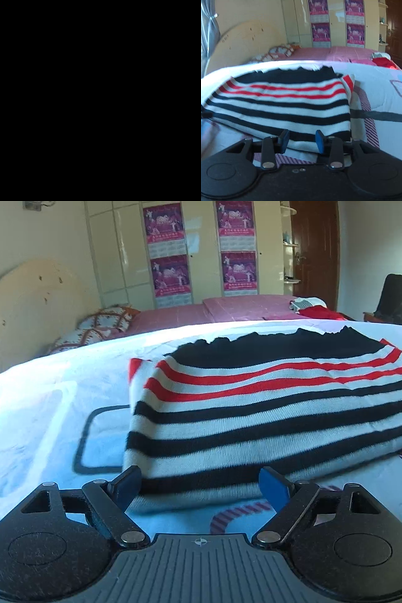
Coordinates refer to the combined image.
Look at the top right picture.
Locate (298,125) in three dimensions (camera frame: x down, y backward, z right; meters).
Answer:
(0.044, -0.200, -0.005)

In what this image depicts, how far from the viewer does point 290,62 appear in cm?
50.2

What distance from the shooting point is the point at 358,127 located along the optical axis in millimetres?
185

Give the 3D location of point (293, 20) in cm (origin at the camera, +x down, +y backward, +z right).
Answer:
(-180.6, -214.9, -19.6)

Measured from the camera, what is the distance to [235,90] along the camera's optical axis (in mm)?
338

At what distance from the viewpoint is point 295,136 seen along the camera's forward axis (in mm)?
182

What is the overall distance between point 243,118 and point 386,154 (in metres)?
0.253

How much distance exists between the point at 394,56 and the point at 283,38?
9.642 ft

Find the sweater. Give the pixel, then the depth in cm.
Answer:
[281, 108], 23.9 cm

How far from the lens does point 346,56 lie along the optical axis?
126.7 centimetres

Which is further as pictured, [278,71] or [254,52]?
[254,52]

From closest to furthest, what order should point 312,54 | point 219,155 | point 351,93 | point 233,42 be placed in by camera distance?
point 219,155
point 351,93
point 233,42
point 312,54

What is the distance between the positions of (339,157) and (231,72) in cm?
69.8

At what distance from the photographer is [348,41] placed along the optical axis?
6.965 ft

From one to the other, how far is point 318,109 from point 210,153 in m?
0.248

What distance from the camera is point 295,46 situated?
1860 millimetres

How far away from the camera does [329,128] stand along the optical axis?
0.183m

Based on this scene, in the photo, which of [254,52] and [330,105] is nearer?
[330,105]
